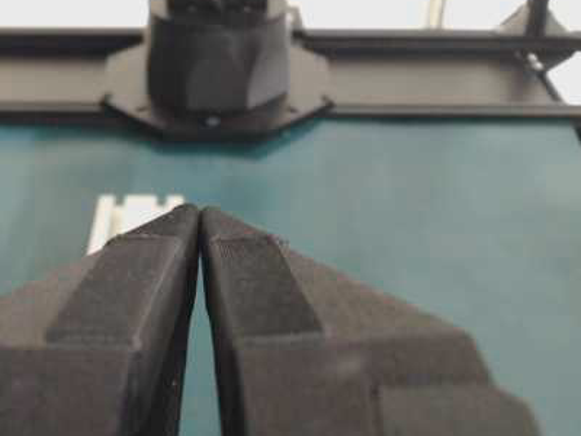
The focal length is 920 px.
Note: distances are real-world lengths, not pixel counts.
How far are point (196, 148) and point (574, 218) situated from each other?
30.0 centimetres

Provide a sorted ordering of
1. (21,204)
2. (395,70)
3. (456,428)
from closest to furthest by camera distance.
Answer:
(456,428), (21,204), (395,70)

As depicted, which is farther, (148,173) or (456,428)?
(148,173)

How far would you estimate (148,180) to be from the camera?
0.72 m

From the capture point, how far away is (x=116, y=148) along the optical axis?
75.8cm

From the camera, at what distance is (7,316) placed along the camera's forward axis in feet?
0.34

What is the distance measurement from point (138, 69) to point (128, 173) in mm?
167

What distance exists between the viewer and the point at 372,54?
3.164 ft

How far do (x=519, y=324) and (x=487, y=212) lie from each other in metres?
0.13

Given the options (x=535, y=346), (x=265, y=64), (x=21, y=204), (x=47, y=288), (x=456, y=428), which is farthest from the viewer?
(x=265, y=64)

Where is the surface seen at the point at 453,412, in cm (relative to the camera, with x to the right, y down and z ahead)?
(1.5, 1.8, 8.6)

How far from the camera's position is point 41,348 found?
9.4cm

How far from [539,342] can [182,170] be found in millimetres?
306

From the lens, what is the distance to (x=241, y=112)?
779 mm

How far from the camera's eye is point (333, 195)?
2.331 feet

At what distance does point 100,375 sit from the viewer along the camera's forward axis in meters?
0.09

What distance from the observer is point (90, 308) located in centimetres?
10.7

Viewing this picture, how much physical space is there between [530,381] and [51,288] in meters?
0.47

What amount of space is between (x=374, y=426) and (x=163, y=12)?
68.8 centimetres

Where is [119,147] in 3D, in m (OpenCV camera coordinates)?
(-0.142, -0.058, 0.761)

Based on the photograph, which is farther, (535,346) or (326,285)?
(535,346)

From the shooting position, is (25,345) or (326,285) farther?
(326,285)

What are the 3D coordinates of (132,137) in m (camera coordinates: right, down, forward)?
(-0.134, -0.068, 0.778)
